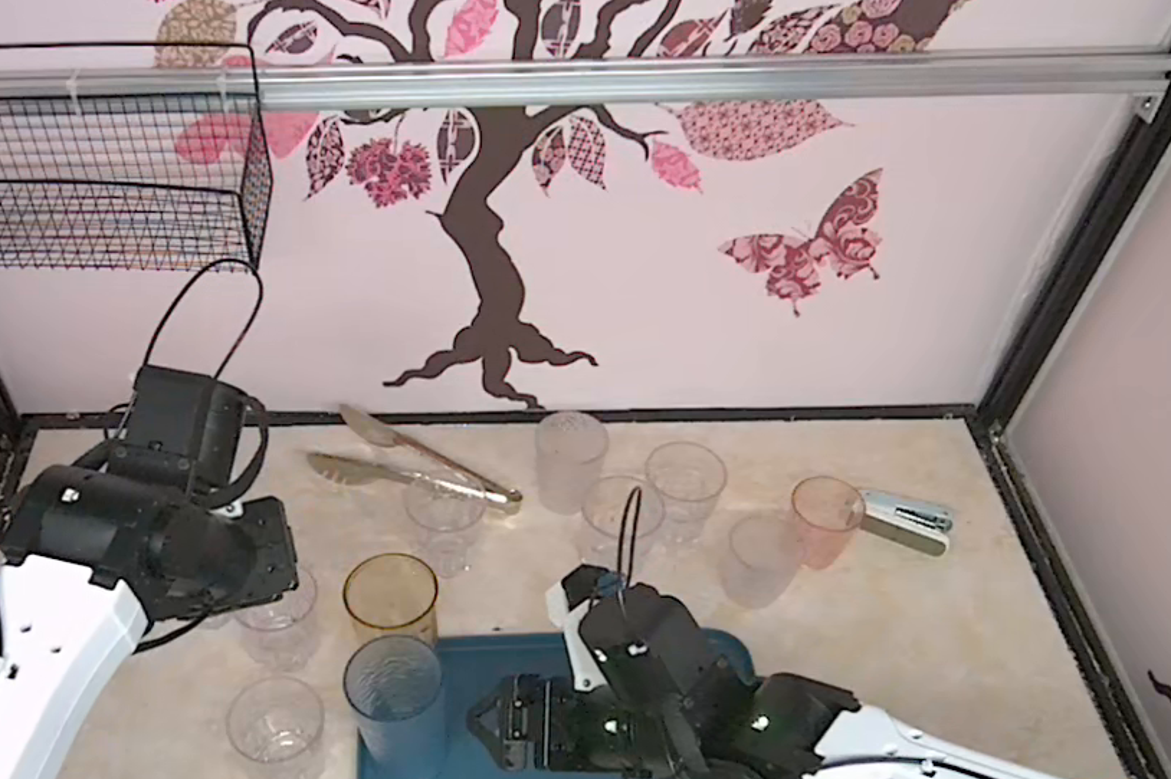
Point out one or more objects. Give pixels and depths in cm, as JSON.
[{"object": "clear glass back tall", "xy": [571, 447], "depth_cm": 111.9}, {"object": "grey blue plastic cup", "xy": [393, 683], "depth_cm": 91.0}, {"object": "amber yellow tall glass", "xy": [386, 591], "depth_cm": 91.9}, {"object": "clear glass", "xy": [448, 522], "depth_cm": 112.0}, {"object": "black wire mesh basket", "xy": [157, 183], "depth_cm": 81.1}, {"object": "metal serving tongs", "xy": [351, 470], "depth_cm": 116.9}]
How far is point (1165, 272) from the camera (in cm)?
108.9
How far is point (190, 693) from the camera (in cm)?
102.2
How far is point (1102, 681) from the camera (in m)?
1.060
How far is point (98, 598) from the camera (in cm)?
49.0
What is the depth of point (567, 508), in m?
1.143
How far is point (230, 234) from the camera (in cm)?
85.6
